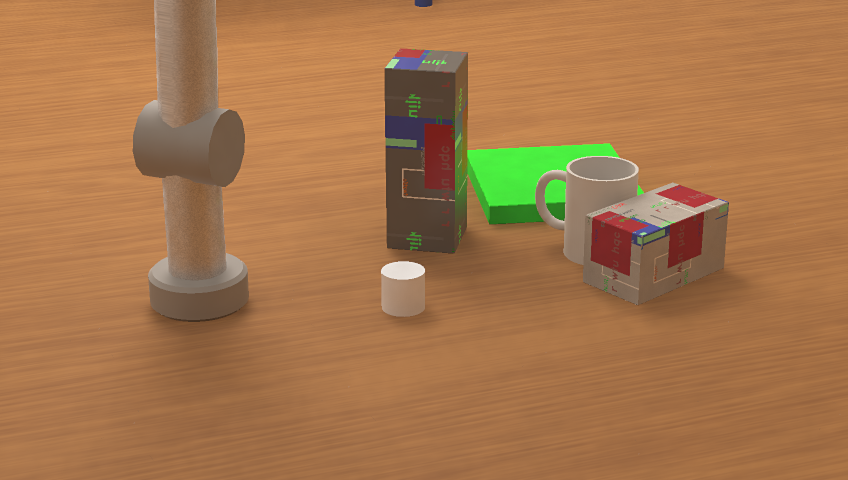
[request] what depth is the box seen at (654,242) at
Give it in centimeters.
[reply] about 148 centimeters
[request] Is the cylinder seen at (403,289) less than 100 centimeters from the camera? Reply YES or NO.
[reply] NO
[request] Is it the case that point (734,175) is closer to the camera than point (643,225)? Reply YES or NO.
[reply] NO
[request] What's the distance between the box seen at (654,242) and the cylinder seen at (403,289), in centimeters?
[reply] about 24 centimeters
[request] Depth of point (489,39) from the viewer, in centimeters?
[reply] about 232 centimeters
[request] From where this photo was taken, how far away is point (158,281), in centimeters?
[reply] about 147 centimeters
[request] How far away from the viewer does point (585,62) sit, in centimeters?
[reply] about 221 centimeters
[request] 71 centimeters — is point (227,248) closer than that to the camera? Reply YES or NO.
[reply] NO
